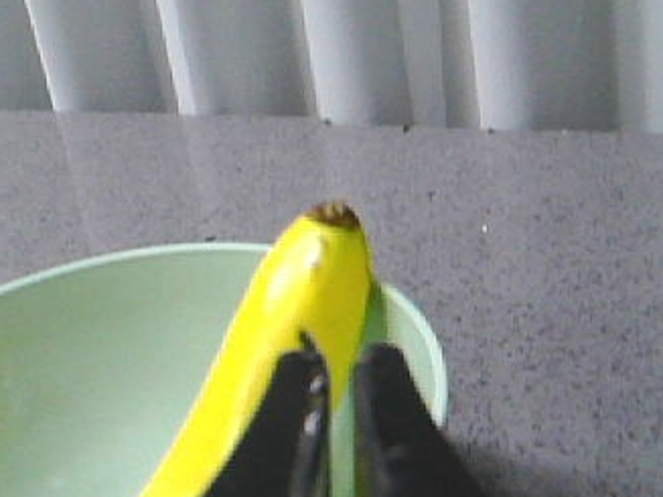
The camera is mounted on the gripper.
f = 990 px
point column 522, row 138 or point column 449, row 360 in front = point column 449, row 360
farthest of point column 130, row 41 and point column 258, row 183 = point column 130, row 41
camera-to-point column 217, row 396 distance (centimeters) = 30.4
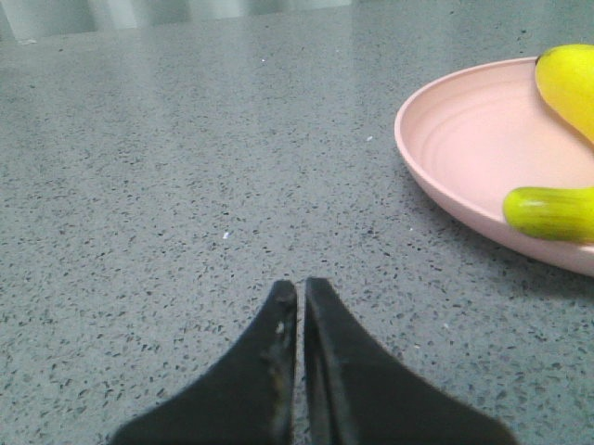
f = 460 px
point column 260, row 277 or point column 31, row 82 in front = point column 260, row 277
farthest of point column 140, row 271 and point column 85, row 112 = point column 85, row 112
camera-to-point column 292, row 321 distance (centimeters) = 9.0
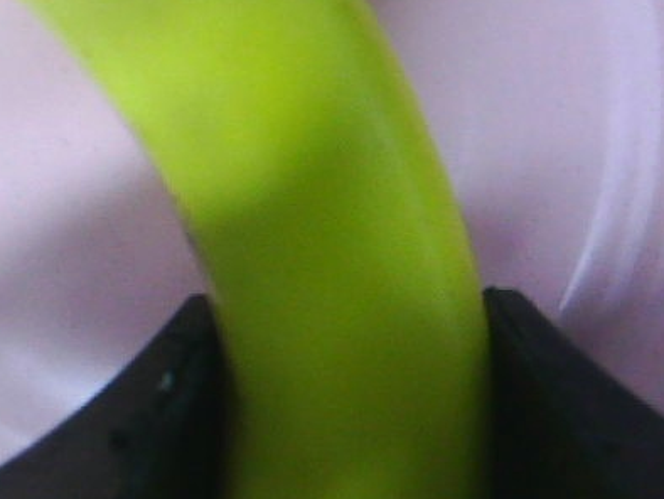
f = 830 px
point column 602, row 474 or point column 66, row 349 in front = point column 602, row 474
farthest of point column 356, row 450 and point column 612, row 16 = point column 612, row 16
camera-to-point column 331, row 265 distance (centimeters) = 8.9
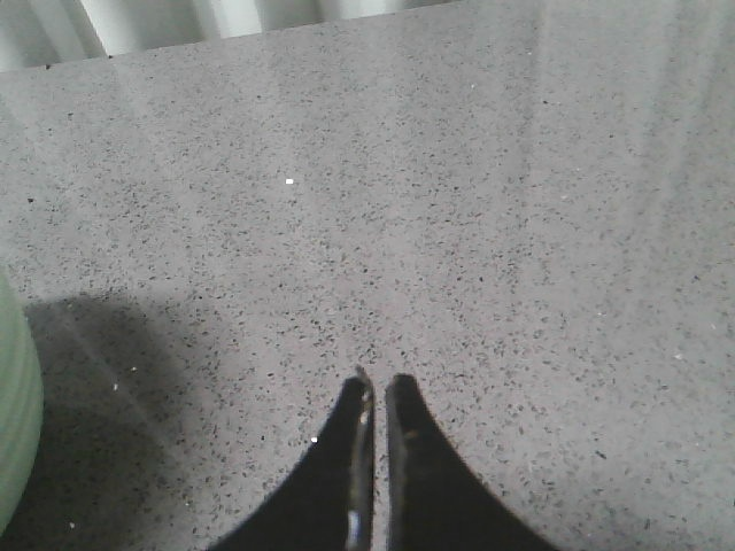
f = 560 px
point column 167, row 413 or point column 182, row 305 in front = point column 167, row 413
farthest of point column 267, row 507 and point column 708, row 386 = point column 708, row 386
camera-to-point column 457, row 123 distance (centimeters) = 40.5
